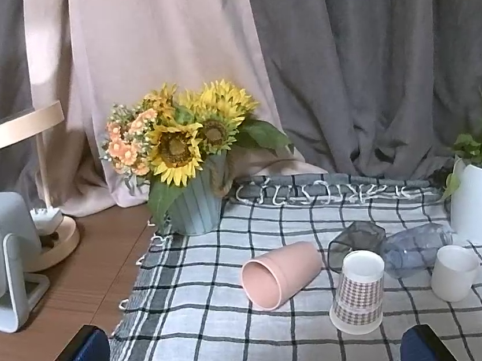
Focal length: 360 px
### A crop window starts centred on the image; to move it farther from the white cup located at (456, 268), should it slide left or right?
Left.

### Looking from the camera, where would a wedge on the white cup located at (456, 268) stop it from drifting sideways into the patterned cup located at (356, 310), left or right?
Left.

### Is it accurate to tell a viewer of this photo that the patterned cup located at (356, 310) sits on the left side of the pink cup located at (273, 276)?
No.

